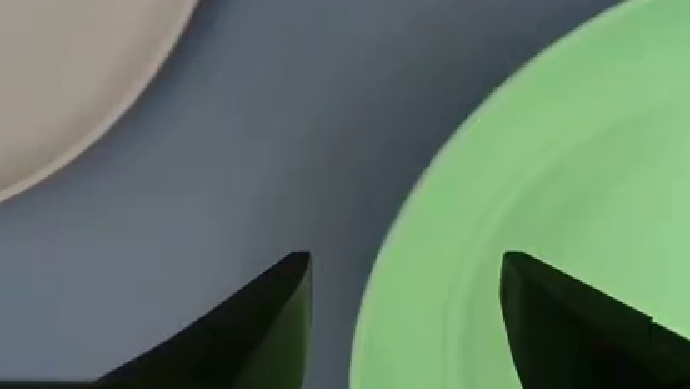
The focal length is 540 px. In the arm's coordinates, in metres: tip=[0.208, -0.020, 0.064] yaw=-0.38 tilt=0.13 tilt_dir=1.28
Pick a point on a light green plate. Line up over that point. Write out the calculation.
Light green plate: at (667, 162)
Going straight down, the gripper lands at: (387, 181)
Offset right in the image ≈ 0.096 m
Offset up in the image ≈ 0.007 m
Image right, in the arm's axes = (cos(yaw), sin(yaw)) = (cos(-0.38), sin(-0.38)) = (0.929, -0.371)
Image up, in the arm's axes = (-sin(yaw), cos(yaw)) = (0.371, 0.929)
Move = offset right · image right + offset up · image up = 0.096 · (0.929, -0.371) + 0.007 · (0.371, 0.929) = (0.092, -0.029) m
Goal = tip + move = (0.208, -0.020) + (0.092, -0.029) = (0.300, -0.049) m
Length of the move = √(0.092² + (-0.029)²) = 0.096 m
Already lined up (within 0.02 m)? 0.096 ≥ 0.02, so no
